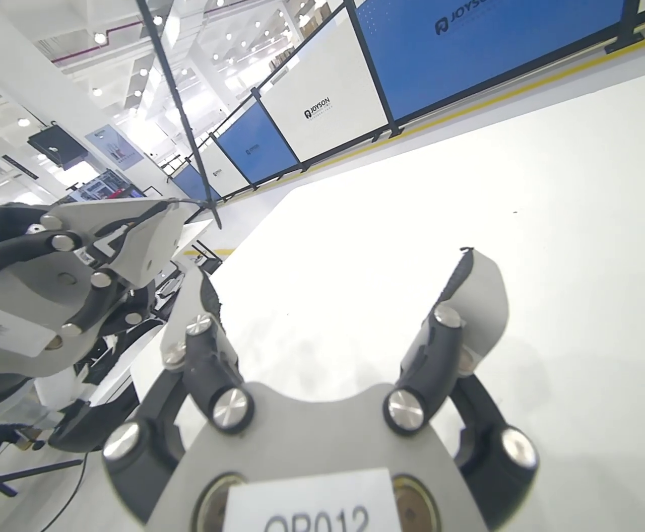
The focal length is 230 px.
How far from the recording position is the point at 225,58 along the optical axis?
13.900 feet

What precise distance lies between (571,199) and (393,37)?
6.393 feet

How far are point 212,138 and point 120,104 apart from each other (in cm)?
289.7

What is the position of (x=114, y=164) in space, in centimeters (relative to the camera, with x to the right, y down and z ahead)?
(-283.8, -108.2, 285.0)

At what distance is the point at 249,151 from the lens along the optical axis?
2866mm

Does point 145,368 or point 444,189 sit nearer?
point 444,189

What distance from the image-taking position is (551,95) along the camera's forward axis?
1.282 m

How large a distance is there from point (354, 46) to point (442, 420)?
2.241 metres

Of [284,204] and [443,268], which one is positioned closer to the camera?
[443,268]

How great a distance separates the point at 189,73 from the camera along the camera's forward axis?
13.582 feet

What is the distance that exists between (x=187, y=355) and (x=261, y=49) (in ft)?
19.563

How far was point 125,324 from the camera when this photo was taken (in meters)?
0.139

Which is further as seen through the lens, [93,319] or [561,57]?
[561,57]

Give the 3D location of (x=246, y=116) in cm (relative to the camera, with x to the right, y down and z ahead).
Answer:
(-101.9, -148.7, 249.5)

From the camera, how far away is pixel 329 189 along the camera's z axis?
52.5 centimetres

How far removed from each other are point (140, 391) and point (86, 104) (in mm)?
4040

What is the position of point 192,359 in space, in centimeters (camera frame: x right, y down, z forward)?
(-4.5, 3.4, 7.0)

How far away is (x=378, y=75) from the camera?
1740mm

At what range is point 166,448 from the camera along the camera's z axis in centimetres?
6.1

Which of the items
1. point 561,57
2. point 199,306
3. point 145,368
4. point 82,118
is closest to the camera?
point 199,306

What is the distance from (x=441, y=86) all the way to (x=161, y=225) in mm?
2098

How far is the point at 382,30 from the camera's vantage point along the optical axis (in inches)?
60.72

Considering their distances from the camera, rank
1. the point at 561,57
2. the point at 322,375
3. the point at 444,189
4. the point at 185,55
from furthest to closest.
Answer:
the point at 185,55, the point at 561,57, the point at 444,189, the point at 322,375
